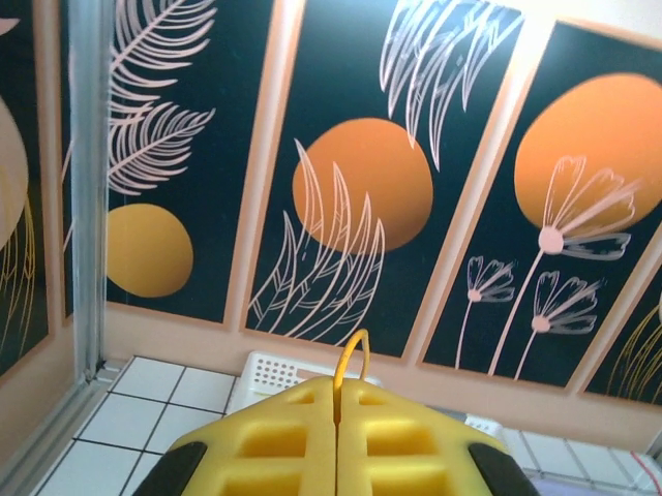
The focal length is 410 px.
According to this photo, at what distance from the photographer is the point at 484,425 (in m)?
0.736

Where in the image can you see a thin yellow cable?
[347,357]

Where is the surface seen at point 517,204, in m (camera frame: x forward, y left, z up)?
(0.677, -0.313, 0.077)

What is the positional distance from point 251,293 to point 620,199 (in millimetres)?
649

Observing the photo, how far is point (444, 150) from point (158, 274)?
0.531 meters

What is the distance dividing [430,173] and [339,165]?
147 mm

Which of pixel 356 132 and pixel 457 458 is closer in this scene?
pixel 457 458

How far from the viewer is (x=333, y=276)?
0.728 m

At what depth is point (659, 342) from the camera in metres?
0.786

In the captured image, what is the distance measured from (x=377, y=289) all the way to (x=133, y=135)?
1.558 ft

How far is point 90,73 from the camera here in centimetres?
57.2

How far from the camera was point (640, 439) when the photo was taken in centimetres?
88.5

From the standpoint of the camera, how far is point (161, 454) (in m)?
0.621

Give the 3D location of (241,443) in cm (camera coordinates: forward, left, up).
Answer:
(6.7, 1.4, -3.2)

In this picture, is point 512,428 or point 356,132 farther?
point 512,428

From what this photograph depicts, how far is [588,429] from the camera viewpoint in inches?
34.35

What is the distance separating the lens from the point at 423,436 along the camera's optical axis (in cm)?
7.0

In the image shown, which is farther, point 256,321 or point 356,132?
point 256,321
